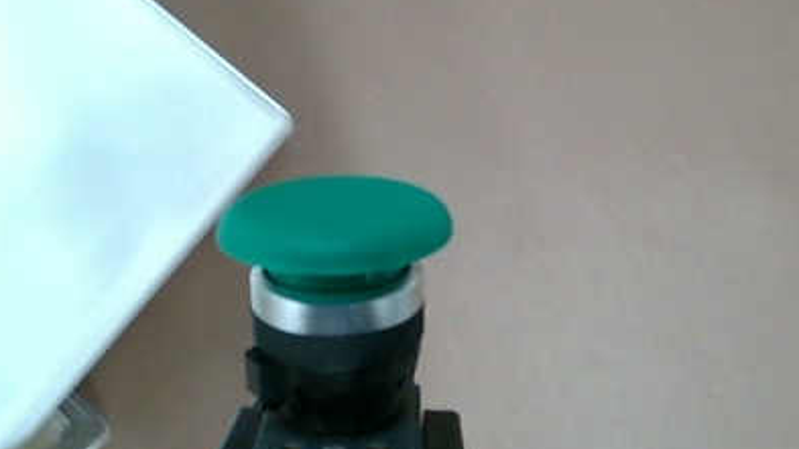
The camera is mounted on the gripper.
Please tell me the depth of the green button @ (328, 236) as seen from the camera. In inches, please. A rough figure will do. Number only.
5
